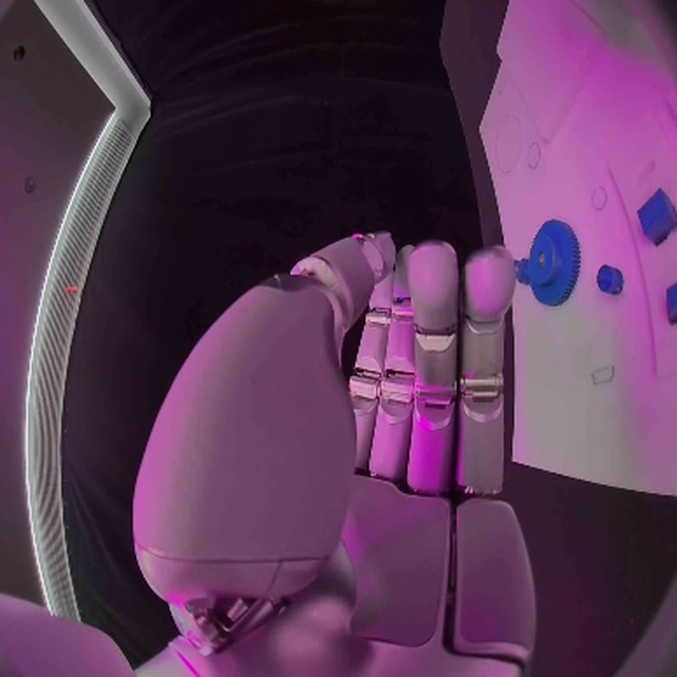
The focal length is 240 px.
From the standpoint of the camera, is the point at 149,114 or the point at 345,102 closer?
the point at 345,102

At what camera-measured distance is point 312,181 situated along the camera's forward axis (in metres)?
0.695

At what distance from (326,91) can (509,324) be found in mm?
947

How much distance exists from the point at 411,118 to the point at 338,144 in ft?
0.903

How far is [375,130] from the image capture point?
2.251ft

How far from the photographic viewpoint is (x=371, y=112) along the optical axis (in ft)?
2.291

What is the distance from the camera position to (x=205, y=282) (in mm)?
712

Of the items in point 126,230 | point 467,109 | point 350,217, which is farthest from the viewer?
point 126,230

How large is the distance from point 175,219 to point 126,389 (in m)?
0.596

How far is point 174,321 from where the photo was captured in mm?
715

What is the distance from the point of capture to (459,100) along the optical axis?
1.144 ft

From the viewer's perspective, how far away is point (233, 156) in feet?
2.538

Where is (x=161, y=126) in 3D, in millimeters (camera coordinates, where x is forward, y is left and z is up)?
(934, 1020, 1001)

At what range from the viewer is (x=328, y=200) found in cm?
67.8

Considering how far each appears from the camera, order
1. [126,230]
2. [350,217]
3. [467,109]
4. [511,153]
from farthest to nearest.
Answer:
[126,230], [350,217], [467,109], [511,153]

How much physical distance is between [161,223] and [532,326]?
1191 mm

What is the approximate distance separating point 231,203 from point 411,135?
65.1 cm

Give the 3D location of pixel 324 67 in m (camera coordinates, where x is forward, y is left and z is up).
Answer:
(0.769, 0.045, 0.939)

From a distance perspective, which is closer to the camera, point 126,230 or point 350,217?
point 350,217

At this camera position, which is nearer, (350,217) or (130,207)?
(350,217)

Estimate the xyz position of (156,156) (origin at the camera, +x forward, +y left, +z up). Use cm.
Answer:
(89.3, 96.2, 78.5)

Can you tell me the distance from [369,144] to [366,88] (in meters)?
0.260

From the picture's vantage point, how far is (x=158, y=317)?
2.394ft
